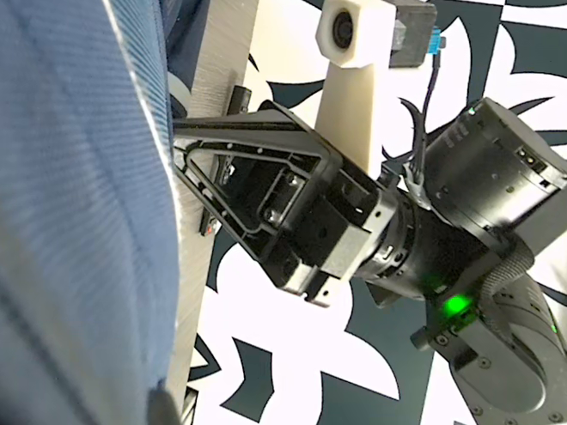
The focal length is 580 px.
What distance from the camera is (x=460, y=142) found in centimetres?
34.8

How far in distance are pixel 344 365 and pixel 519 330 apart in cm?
53.6

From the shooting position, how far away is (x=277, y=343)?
0.893 metres

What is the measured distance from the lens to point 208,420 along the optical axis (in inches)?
36.15

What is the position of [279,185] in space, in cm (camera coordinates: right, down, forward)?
(-0.4, -1.4, 29.9)

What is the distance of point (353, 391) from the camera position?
35.03 inches

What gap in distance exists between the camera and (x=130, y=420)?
0.285 ft

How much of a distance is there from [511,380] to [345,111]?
0.560 feet

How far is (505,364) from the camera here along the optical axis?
0.375 meters

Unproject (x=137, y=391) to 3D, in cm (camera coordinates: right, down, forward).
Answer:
(-2.3, 2.6, 9.2)

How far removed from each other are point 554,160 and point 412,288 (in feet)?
0.321

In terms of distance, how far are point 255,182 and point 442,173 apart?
10.9 cm

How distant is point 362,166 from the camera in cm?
30.5

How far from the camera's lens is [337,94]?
0.999 feet

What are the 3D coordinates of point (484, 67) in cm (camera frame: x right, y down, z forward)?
(24.4, -18.2, 83.2)

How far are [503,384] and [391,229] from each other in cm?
10.4

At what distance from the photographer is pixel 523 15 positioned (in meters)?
0.822
